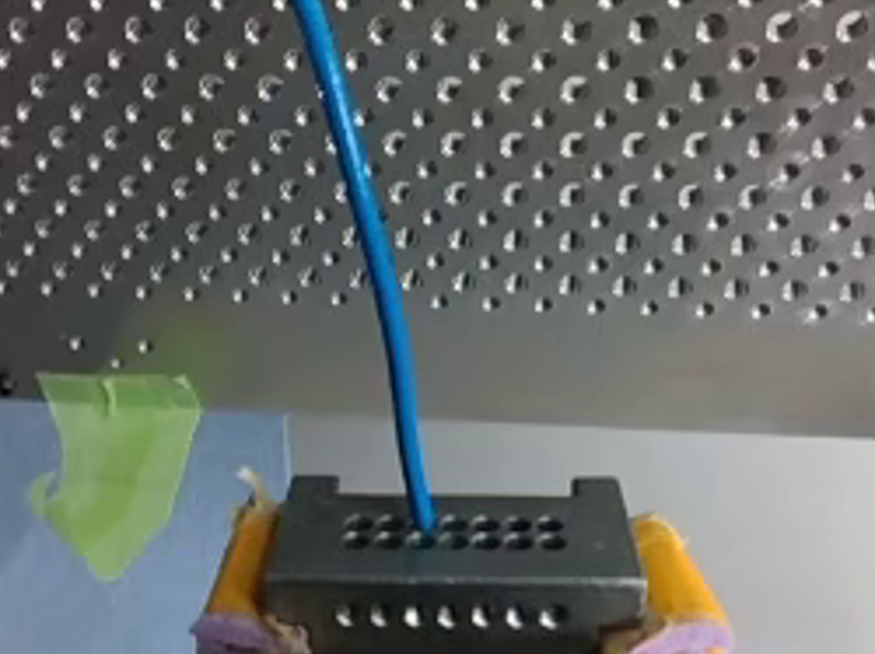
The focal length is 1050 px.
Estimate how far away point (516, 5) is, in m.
0.32
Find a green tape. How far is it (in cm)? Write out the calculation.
Location: (124, 417)
Opposite edges: (104, 578), (122, 376)
Span in the image = √((122 − 104)² + (578 − 376)²) = 203 px
Actual span ≈ 8.9 cm
Distance from the camera = focal length × actual span / span in the image = 1050 × 8.9 / 203 = 46.0 cm
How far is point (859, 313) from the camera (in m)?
0.39
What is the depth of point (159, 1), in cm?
33.6
